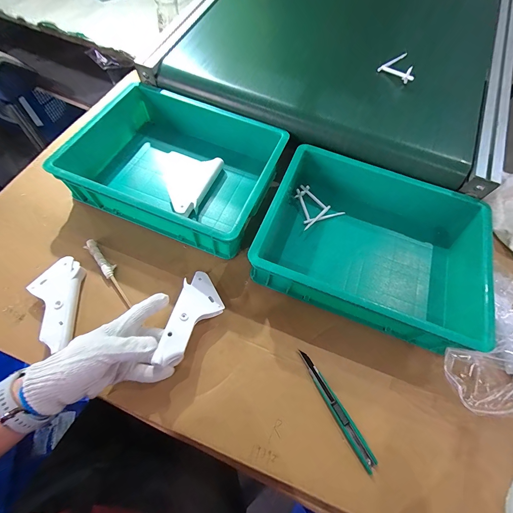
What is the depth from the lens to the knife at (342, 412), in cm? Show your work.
Edges: (299, 349), (373, 469)
Physical size across the line of sight ≈ 19.2 cm
Size in pixels = √((373 - 299)² + (469 - 349)²) = 141 px
Focal length ≈ 270 px
Distance = focal length · physical size / size in pixels = 270 · 19.2 / 141 = 36.8 cm
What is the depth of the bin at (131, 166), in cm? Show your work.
Edges: (72, 136), (258, 209)
Physical size across the line of sight ≈ 37.8 cm
Size in pixels = √((258 - 72)² + (209 - 136)²) = 200 px
Distance = focal length · physical size / size in pixels = 270 · 37.8 / 200 = 51.0 cm
